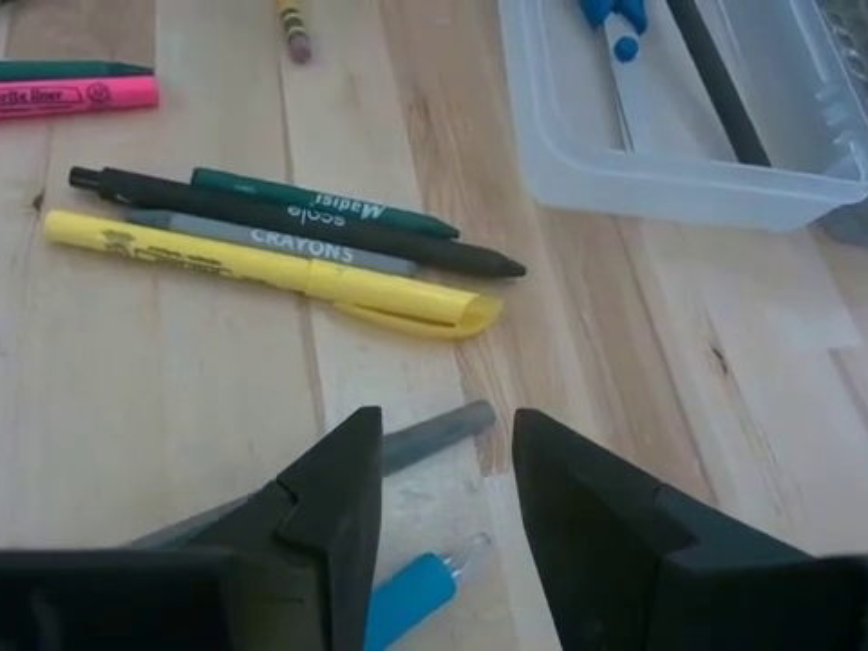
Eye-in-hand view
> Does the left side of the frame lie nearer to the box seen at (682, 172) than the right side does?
No.
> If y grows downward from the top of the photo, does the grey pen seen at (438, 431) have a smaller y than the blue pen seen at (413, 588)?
Yes.
